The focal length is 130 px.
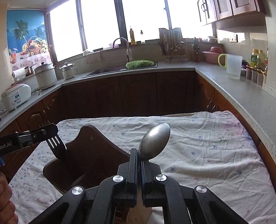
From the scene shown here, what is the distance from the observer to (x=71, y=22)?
1437mm

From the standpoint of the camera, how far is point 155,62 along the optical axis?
4.906ft

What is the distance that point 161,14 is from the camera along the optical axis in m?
1.374

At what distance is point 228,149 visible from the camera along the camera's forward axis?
0.885 feet

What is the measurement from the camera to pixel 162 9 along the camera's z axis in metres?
1.335

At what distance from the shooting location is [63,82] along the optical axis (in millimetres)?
1296

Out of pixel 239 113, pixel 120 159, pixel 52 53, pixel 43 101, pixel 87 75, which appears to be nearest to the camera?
pixel 120 159

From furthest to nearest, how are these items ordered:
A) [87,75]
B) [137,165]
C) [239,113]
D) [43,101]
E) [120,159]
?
[87,75], [43,101], [239,113], [120,159], [137,165]

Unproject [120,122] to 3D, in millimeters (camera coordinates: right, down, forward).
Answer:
(-59, 38, 454)

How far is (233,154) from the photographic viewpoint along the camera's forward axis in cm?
25.2

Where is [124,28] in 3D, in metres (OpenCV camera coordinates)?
(-0.170, -1.099, 1.475)

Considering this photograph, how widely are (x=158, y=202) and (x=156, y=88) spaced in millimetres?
1205

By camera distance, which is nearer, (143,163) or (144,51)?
(143,163)

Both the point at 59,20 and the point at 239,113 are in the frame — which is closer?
the point at 239,113

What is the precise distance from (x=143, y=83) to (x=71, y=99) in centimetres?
81.5

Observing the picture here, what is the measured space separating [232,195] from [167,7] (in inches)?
76.22

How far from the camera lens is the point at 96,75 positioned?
1.208 meters

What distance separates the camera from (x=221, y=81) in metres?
0.604

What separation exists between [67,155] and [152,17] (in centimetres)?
182.9

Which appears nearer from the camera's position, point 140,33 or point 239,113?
point 239,113

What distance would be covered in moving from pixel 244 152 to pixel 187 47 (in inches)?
58.31

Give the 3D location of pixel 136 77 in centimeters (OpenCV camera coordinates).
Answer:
(-1.3, -31.7, 118.8)

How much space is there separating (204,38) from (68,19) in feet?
6.334
